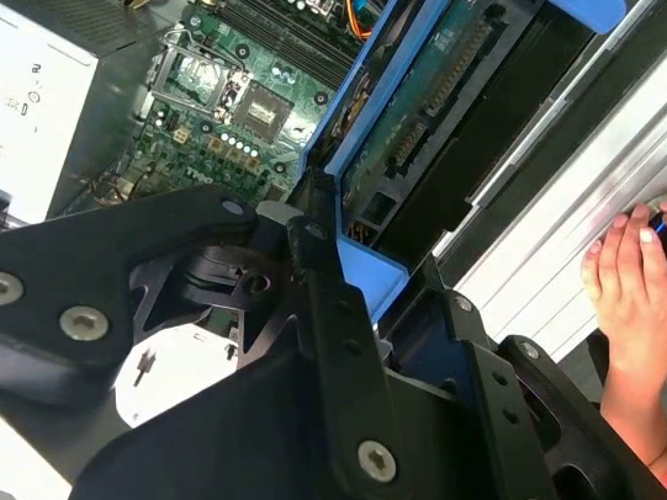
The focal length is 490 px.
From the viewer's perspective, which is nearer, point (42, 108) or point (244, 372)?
point (244, 372)

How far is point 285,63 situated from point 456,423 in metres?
0.375

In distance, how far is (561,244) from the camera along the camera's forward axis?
517 mm

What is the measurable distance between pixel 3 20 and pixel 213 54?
165 millimetres

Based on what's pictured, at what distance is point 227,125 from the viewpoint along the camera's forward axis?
1.422 ft

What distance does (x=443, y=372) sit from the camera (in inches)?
4.13

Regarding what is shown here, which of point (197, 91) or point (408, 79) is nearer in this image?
point (408, 79)

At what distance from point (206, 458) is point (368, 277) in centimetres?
7.0

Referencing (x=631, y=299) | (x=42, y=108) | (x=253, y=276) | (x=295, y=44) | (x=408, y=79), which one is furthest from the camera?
(x=631, y=299)

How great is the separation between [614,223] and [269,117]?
14.14 inches

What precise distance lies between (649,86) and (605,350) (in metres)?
0.643

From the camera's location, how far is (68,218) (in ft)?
0.270

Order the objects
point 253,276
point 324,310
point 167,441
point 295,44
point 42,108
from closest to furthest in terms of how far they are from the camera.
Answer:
point 167,441 < point 324,310 < point 253,276 < point 42,108 < point 295,44

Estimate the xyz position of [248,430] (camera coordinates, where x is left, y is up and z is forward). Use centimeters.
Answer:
(1.2, -2.5, 6.7)

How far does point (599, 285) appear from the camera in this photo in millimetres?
513

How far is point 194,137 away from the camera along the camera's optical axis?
43.9 cm

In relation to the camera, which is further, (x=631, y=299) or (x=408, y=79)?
(x=631, y=299)

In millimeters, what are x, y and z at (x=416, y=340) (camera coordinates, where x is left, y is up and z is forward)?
(-21, -23, 123)

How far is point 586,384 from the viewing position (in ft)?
3.037

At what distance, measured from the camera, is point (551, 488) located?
0.240 ft

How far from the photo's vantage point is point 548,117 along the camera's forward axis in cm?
27.9

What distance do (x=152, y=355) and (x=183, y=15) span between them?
0.390 m

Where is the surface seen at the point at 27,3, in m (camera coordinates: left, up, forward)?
(0.177, 0.143, 0.278)
